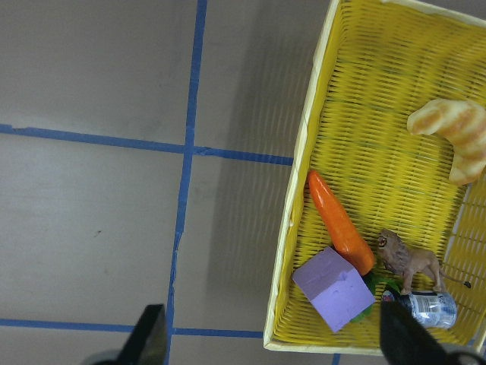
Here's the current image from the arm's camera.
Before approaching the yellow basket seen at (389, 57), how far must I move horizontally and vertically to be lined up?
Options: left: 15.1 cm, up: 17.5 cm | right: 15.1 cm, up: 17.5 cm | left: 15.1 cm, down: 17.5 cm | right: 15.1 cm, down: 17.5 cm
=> right: 15.1 cm, up: 17.5 cm
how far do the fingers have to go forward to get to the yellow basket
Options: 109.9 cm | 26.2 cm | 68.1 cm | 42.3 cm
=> 26.2 cm
